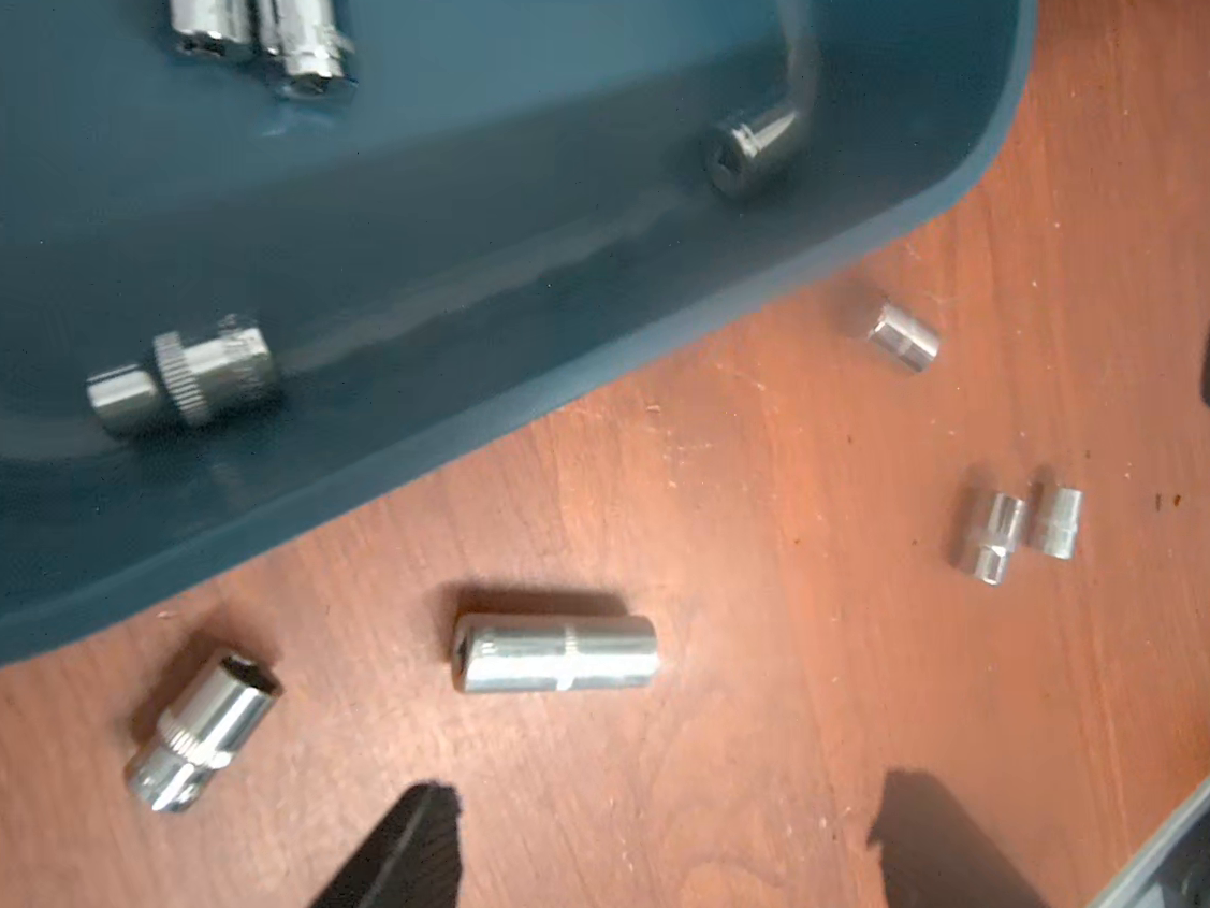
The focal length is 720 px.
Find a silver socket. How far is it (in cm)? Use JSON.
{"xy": [209, 724], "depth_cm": 13.8}
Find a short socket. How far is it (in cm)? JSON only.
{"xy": [1004, 518], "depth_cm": 24.6}
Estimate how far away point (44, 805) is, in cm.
13.9
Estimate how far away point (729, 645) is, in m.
0.212
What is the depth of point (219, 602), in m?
0.150
